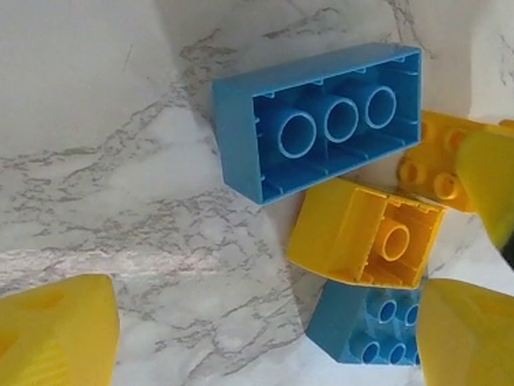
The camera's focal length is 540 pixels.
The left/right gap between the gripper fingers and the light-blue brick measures 15 mm right.
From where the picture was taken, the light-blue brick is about 153 mm away.
